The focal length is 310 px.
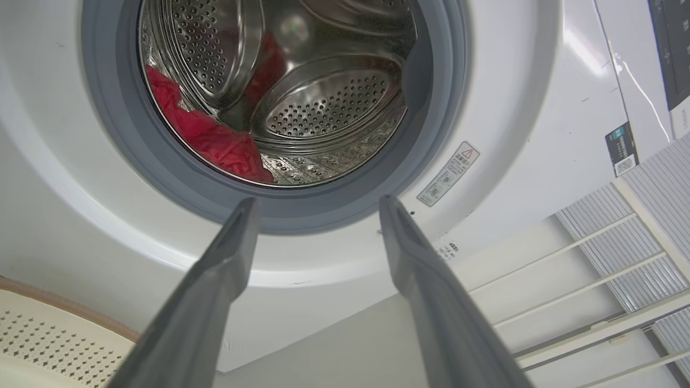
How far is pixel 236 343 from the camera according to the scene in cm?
48.9

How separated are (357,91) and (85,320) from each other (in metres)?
0.624

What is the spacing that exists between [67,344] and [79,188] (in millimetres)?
211

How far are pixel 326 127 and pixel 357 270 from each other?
1.385 feet

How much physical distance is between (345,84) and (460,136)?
42.2 centimetres

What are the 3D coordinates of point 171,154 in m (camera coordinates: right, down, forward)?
(-0.203, -0.047, 0.341)

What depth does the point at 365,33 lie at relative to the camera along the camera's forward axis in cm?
60.7

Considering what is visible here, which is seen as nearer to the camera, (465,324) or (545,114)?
(465,324)

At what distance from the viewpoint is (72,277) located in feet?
1.204

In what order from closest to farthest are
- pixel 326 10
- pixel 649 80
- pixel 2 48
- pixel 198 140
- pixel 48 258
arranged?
pixel 2 48 < pixel 649 80 < pixel 48 258 < pixel 198 140 < pixel 326 10

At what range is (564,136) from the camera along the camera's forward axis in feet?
0.990

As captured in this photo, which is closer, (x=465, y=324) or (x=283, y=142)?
(x=465, y=324)

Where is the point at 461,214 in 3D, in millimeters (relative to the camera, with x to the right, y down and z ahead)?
(133, 23, 358)

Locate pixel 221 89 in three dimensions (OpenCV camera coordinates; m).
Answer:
(-0.270, -0.229, 0.642)

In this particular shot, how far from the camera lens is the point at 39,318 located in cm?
32.0

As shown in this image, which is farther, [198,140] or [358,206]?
[198,140]

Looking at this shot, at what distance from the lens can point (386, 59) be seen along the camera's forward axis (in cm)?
65.2

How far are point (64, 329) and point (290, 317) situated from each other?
0.925ft

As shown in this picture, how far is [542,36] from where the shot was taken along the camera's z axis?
253mm

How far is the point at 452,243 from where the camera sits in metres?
0.379

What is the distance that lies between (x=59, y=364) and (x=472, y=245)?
557mm

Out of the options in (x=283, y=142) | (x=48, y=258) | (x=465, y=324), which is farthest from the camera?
(x=283, y=142)

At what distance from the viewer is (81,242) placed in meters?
0.331
